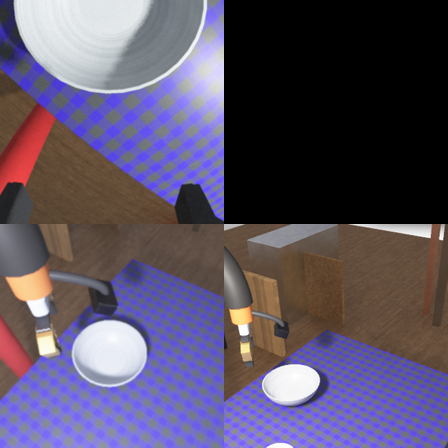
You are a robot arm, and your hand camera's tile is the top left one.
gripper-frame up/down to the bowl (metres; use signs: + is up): 0.08
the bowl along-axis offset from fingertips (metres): 0.16
